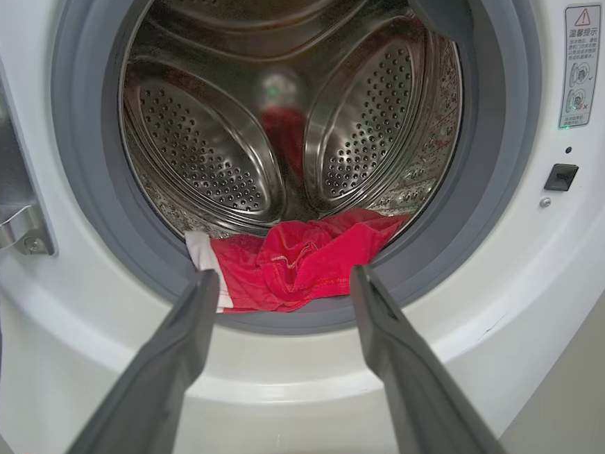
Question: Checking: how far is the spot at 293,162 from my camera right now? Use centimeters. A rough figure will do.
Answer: Around 58 centimeters

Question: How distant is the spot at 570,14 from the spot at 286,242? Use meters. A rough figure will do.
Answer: Around 0.30 meters

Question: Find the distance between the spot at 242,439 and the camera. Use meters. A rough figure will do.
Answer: Around 0.36 meters

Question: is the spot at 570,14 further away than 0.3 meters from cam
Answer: No

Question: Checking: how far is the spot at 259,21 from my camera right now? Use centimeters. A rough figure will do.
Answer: Around 46 centimeters

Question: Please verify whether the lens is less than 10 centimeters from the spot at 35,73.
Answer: No

